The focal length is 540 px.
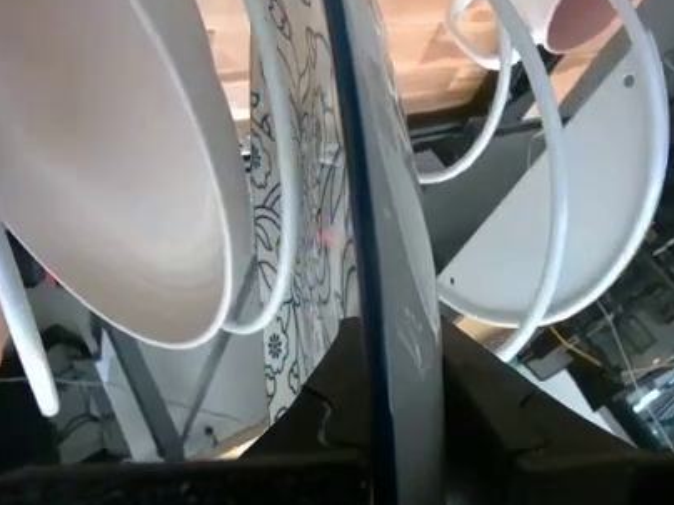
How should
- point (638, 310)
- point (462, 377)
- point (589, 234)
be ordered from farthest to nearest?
1. point (638, 310)
2. point (589, 234)
3. point (462, 377)

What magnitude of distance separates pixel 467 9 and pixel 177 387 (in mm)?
3057

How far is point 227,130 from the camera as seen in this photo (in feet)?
0.47

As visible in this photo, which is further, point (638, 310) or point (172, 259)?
point (638, 310)

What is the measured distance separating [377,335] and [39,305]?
2.06 metres

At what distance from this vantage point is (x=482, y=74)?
0.51 m

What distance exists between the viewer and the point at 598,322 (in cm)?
385.6

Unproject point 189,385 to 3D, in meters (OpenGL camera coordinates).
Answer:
(-0.852, -0.774, -3.212)

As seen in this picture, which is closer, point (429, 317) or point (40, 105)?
point (429, 317)

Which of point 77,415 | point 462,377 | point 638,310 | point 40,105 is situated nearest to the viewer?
point 462,377

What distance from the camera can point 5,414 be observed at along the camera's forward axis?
1.93m

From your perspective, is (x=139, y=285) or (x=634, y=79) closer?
(x=634, y=79)

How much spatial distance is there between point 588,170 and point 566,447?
0.616ft

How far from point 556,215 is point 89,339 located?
224.7 cm

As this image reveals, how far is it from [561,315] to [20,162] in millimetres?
260

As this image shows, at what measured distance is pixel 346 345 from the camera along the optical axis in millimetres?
90

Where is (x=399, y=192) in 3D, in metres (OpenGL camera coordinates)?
(0.009, 0.009, -0.079)

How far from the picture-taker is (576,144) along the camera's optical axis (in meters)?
0.22

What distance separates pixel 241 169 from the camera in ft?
0.49

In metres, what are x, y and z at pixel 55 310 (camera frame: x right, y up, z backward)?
(-0.974, -0.203, -1.943)

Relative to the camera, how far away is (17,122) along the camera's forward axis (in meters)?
0.26

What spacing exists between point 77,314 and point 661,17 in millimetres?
3089

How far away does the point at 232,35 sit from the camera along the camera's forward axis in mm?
327
